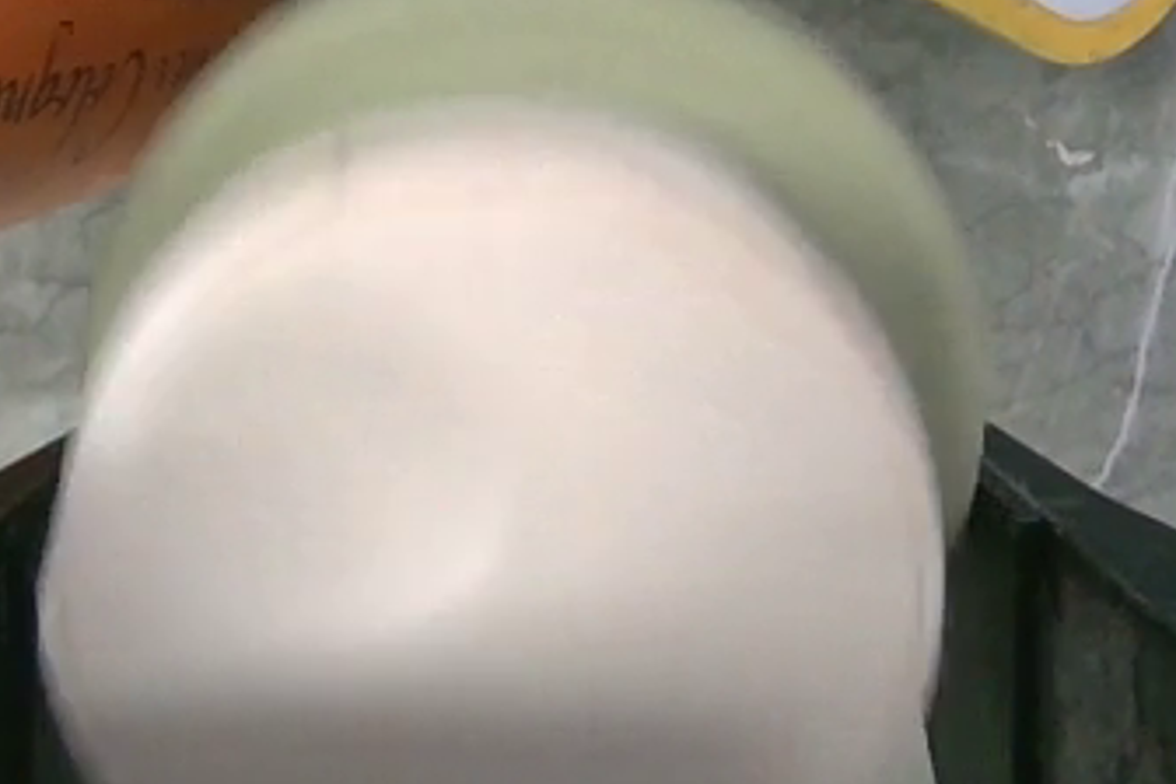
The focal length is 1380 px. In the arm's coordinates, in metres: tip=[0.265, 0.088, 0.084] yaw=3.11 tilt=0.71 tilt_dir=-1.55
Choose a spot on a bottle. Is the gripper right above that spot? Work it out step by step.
Bottle: pixel (526, 449)
Spot straight below the gripper: (575, 404)
Offset right in the image ≈ 0.002 m
Offset up in the image ≈ 0.019 m (measured in the arm's xy plane; from this camera angle, the point appears below the landing spot)
Image right, in the arm's axes = (cos(yaw), sin(yaw)) = (cos(3.11), sin(3.11)) = (-1.000, 0.032)
Image up, in the arm's axes = (-sin(yaw), cos(yaw)) = (-0.032, -1.000)
Move = offset right × image right + offset up × image up = 0.002 × (-1.000, 0.032) + 0.019 × (-0.032, -1.000) = (-0.003, -0.019) m
Goal = tip + move = (0.265, 0.088) + (-0.003, -0.019) = (0.262, 0.069) m
Distance to move = √((-0.003)² + (-0.019)²) = 0.019 m
Lined up (within 0.02 m)? 0.019 < 0.02, so yes
